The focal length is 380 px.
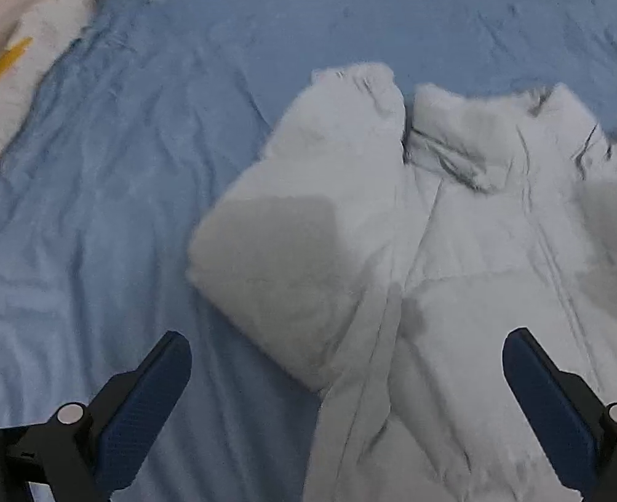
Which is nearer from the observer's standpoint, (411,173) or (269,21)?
(411,173)

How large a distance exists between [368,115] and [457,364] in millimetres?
241

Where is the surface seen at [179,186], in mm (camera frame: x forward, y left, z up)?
(411, 147, 71)

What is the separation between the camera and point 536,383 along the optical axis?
8.1 cm

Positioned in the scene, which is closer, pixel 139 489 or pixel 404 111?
pixel 139 489

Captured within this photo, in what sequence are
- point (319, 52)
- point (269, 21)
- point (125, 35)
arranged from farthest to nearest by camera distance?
point (125, 35), point (269, 21), point (319, 52)

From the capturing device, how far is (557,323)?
221 millimetres

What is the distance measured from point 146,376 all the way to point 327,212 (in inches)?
7.66

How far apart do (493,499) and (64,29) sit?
3.925 feet

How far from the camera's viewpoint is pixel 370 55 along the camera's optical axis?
0.526 m

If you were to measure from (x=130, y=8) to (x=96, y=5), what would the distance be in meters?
0.109

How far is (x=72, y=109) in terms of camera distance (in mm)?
611

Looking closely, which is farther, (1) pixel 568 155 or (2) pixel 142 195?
(2) pixel 142 195

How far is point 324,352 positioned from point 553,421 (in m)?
0.153

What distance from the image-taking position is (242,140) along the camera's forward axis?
44.4 centimetres

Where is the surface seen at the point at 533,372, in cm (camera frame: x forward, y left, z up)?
(8.4, -5.8, -3.3)

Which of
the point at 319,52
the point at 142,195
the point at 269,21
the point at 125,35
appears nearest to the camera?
the point at 142,195

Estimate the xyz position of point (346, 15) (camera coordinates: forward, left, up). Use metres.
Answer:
(0.629, -0.063, 0.449)

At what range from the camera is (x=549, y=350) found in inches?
8.33

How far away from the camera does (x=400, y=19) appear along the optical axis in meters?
0.591

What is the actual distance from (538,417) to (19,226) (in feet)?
1.981

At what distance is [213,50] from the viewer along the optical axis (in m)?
0.625

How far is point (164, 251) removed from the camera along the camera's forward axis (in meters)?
0.359
